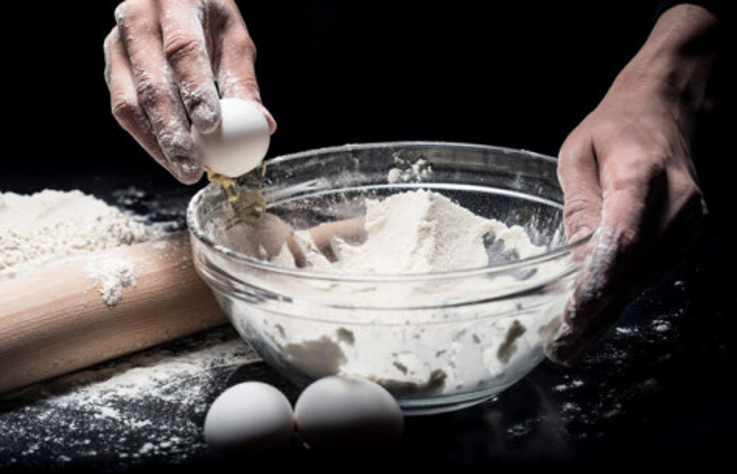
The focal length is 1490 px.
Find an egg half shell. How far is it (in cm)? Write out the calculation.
Location: (235, 139)
Edge pixels: (212, 170), (258, 104)
Apparent size = sqrt((258 - 212)^2 + (170 - 104)^2) = 80 px
Real size: about 4.5 cm
Distance from the camera = focal length * real size / apparent size = 1490 * 4.5 / 80 = 83.8 cm
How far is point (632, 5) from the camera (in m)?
1.102
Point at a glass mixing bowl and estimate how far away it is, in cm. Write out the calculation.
Location: (398, 310)
Edge pixels: (196, 266), (572, 278)
Apparent size = sqrt((572 - 196)^2 + (278 - 266)^2) = 376 px
Real size: about 19.9 cm
Distance from the camera = focal length * real size / apparent size = 1490 * 19.9 / 376 = 78.9 cm
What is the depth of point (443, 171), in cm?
95.9
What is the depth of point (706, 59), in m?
0.926
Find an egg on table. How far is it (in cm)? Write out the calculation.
Location: (347, 414)
Edge pixels: (294, 411), (403, 418)
Apparent size = sqrt((403 - 294)^2 + (418 - 411)^2) = 109 px
Real size: about 5.4 cm
Distance from the camera = focal length * real size / apparent size = 1490 * 5.4 / 109 = 73.8 cm
